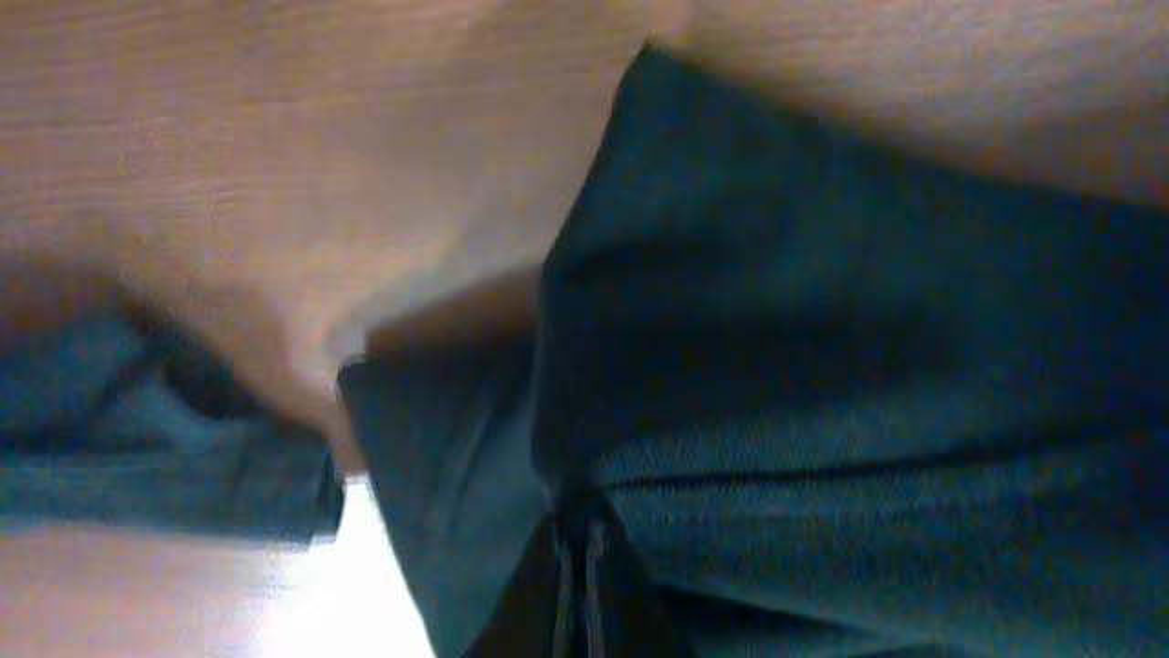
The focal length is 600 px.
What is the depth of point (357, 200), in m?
0.173
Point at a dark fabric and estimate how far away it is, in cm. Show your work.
Location: (143, 446)
Opposite edges: (166, 531), (176, 332)
Size in the image = √((176 − 166)² + (531 − 332)²) = 199 px
True size ≈ 6.7 cm
Distance from the camera = focal length × true size ÷ size in the image = 600 × 6.7 ÷ 199 = 20.2 cm
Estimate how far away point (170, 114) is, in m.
0.175
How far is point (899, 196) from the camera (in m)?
0.140
